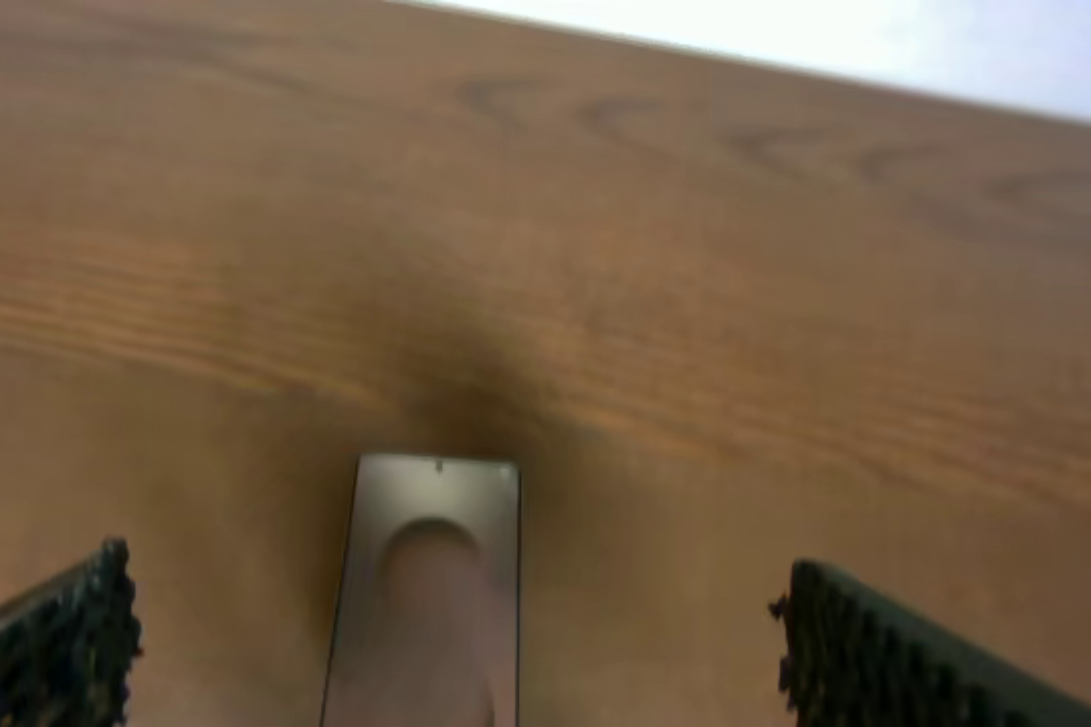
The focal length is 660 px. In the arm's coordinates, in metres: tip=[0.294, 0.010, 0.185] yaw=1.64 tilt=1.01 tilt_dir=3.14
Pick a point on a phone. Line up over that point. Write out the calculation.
Phone: pixel (423, 663)
Spot straight below the gripper: (409, 703)
Gap right in the picture ~ 0.005 m
Gap up in the picture ~ 0.015 m
Picture right, in the arm's axes = (cos(yaw), sin(yaw)) = (cos(1.64), sin(1.64)) = (-0.069, 0.998)
Picture up, in the arm's axes = (-sin(yaw), cos(yaw)) = (-0.998, -0.069)
Move = gap right * picture right + gap up * picture up = 0.005 * (-0.069, 0.998) + 0.015 * (-0.998, -0.069) = (-0.015, 0.004) m
New position = tip + move = (0.294, 0.010) + (-0.015, 0.004) = (0.279, 0.014) m
Distance to move = sqrt((-0.015)**2 + 0.004**2) = 0.016 m
Lined up before the move (within 0.02 m)? 0.016 < 0.02, so yes
